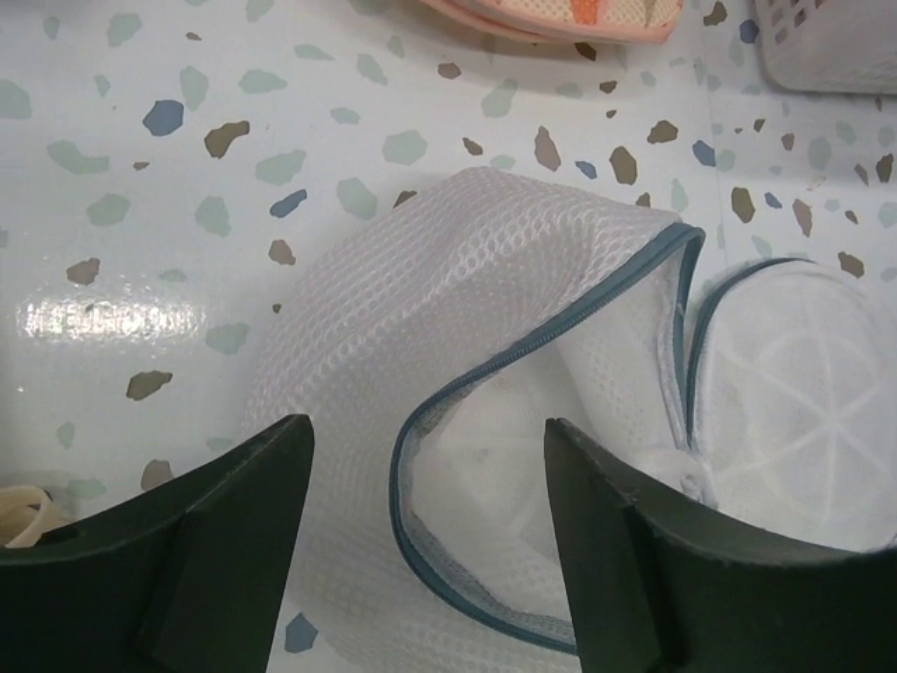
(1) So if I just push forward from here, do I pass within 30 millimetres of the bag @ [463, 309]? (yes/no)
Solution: yes
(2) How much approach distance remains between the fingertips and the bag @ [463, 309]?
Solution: 2.1 inches
